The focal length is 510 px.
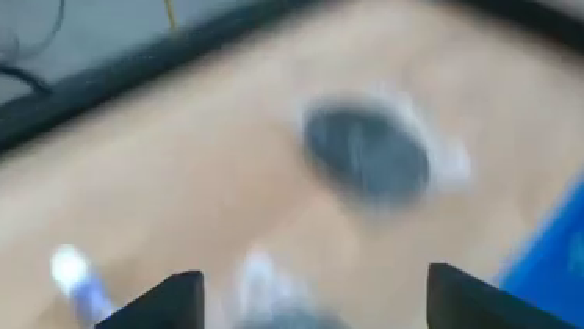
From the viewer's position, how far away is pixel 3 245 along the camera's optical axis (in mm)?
272

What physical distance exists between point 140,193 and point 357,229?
13.7cm

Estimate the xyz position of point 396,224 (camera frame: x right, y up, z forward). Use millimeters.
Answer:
(65, -38, 320)

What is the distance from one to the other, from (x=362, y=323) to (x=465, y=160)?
0.536 ft

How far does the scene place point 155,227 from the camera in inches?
11.57

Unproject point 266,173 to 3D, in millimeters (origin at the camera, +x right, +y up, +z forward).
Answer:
(-17, -6, 338)

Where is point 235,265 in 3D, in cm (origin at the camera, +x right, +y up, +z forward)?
(-3.2, -5.7, 28.3)

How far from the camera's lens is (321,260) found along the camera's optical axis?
0.960 feet

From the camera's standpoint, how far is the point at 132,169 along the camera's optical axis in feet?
1.067

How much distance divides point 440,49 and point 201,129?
250mm

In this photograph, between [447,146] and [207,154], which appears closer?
[207,154]

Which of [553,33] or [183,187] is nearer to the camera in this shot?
[183,187]

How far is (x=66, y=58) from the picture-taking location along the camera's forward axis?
182.4 centimetres

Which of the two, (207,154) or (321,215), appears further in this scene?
(207,154)

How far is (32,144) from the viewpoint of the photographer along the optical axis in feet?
1.083

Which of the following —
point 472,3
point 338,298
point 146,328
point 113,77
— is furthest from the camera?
point 472,3

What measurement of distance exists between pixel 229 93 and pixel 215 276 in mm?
168

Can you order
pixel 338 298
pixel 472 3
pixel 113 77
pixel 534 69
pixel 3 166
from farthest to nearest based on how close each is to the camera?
pixel 472 3 → pixel 534 69 → pixel 113 77 → pixel 3 166 → pixel 338 298

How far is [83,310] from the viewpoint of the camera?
230 millimetres

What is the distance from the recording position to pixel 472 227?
1.071 feet

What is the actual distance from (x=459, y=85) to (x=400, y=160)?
5.35 inches

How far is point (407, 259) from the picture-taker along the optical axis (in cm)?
30.2

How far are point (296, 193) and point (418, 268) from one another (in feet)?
0.290
